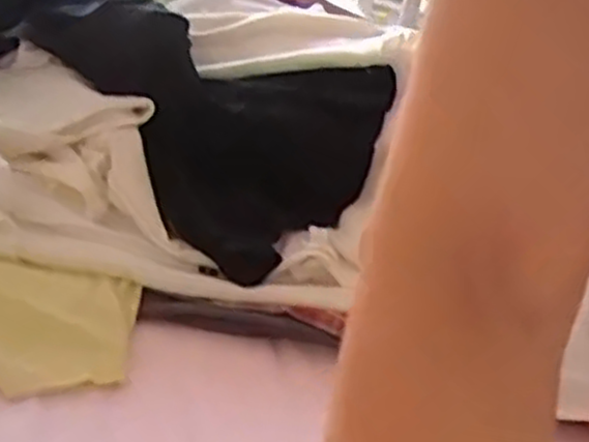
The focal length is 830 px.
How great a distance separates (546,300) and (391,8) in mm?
2491

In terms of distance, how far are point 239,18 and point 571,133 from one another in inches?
22.69

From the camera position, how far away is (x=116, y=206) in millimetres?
616

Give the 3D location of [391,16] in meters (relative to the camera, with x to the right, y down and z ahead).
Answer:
(0.307, -0.647, 2.597)

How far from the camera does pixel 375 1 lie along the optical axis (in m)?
2.648

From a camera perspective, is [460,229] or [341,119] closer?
[460,229]

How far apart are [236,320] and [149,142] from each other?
159mm

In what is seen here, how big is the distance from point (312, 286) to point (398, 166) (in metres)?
0.333

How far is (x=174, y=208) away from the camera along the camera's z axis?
2.025ft

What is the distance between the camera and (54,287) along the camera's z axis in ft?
1.844

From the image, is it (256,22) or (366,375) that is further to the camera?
(256,22)

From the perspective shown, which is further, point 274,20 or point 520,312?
point 274,20

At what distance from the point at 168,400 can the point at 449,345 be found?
30.1 centimetres

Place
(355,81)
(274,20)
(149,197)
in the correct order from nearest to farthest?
(149,197), (355,81), (274,20)

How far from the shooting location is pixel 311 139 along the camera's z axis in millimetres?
647

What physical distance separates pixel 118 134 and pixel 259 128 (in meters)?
0.110

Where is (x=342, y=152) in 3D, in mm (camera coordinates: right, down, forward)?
(37, -54, 649)

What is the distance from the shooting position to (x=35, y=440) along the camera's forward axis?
0.477 metres

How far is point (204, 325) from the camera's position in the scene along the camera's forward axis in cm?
57.3

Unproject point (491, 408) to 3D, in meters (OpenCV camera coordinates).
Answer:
(0.059, 0.056, 0.254)

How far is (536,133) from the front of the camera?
243 mm

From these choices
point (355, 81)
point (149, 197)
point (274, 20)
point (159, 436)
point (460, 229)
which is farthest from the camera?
point (274, 20)

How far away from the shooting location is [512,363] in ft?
0.839
